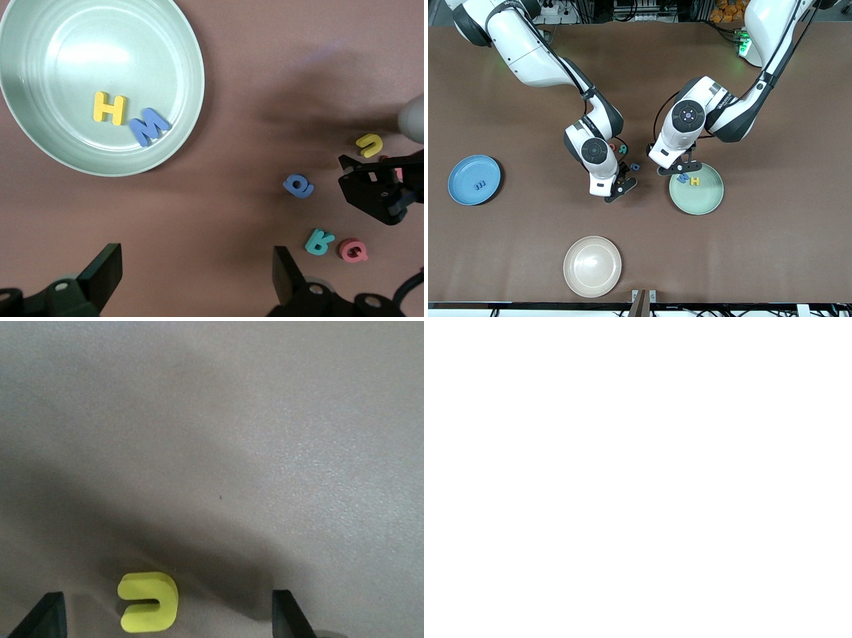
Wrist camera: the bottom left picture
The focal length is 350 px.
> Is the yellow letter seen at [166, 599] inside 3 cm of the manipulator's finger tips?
Yes
